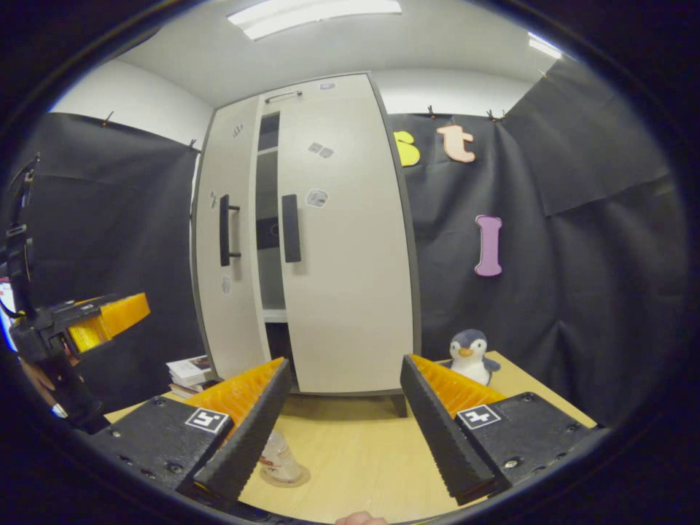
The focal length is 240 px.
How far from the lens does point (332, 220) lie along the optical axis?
44.6cm

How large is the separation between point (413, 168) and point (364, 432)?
1.12 m

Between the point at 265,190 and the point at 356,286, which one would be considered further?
the point at 265,190

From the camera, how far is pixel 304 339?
17.38 inches

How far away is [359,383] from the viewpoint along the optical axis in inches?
17.12

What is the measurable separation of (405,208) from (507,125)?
3.779 ft

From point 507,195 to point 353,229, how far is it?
2.911ft

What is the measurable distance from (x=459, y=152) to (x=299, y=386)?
1220mm

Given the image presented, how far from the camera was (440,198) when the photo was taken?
932 millimetres

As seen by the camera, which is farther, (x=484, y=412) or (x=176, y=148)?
(x=176, y=148)

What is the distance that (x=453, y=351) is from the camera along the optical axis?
1.801 ft

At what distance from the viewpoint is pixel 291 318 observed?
17.52 inches

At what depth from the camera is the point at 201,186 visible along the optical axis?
476 millimetres

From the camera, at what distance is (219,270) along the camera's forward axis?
0.42 m

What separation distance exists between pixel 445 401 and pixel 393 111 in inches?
56.02

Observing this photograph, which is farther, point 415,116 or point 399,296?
point 415,116

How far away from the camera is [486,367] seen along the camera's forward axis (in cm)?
50.6

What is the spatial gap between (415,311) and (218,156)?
60.4 centimetres

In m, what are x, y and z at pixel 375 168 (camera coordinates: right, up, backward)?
(0.055, 0.222, -0.448)

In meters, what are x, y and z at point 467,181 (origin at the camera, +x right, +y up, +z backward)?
(0.538, 0.416, -0.912)

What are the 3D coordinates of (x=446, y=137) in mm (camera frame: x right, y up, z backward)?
(492, 711, -948)

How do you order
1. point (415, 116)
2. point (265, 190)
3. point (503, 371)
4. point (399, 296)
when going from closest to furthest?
point (399, 296), point (503, 371), point (265, 190), point (415, 116)

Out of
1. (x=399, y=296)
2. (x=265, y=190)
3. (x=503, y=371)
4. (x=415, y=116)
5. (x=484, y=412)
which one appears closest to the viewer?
(x=484, y=412)
